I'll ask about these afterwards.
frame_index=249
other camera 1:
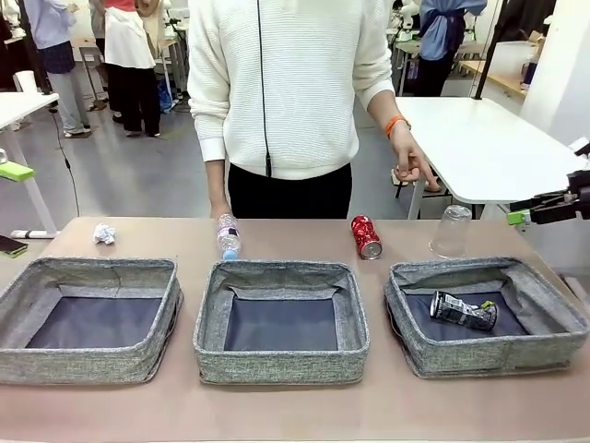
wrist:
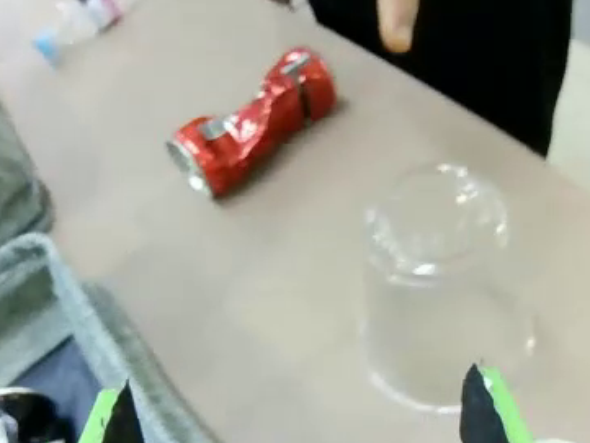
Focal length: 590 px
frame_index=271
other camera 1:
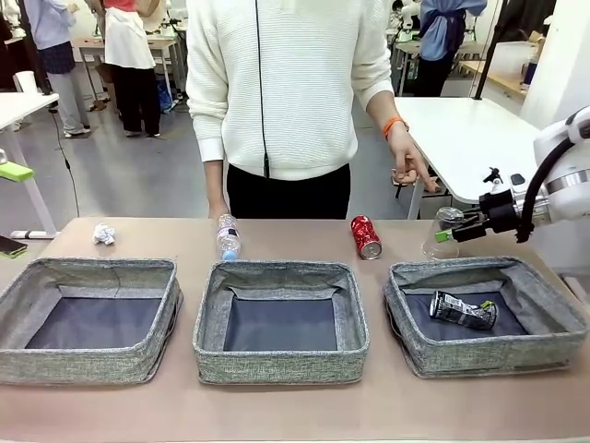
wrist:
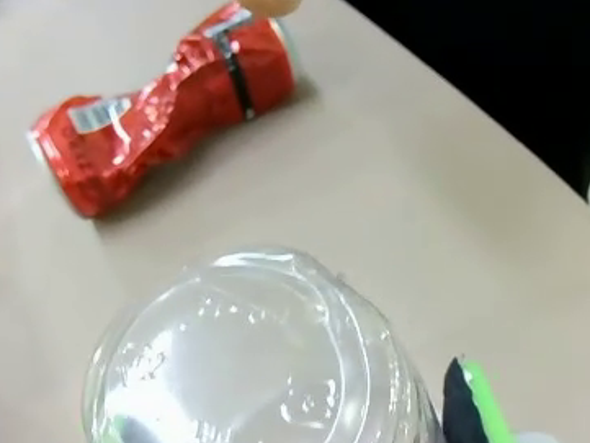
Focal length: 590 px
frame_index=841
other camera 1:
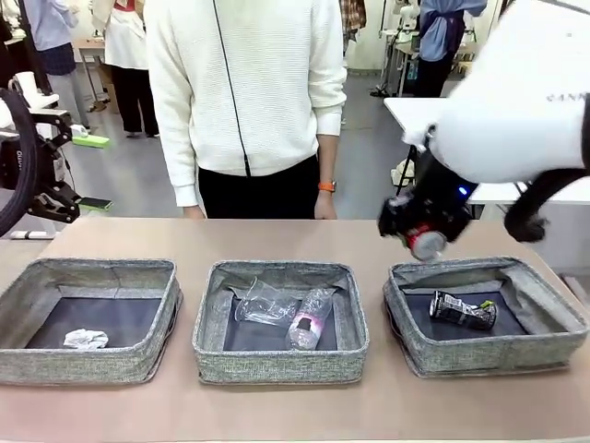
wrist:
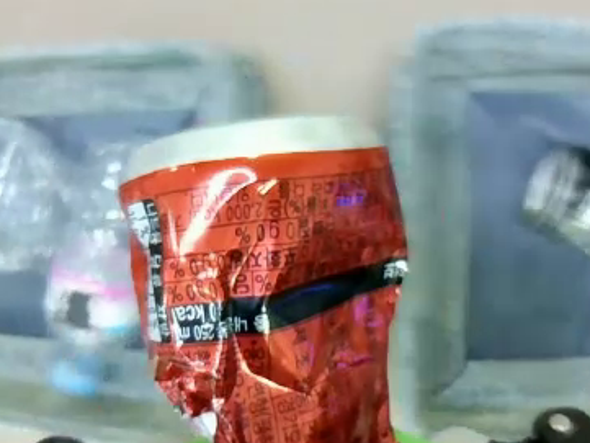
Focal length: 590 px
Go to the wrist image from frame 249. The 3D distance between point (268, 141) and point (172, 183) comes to 0.09m.
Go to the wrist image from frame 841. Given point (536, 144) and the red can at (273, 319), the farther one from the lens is point (536, 144).
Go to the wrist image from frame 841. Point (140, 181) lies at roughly 0.10m from the camera.
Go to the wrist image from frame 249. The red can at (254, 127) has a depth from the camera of 0.40m.
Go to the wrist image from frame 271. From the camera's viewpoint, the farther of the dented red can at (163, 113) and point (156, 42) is point (156, 42).
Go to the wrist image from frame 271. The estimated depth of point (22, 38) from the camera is 0.41m.
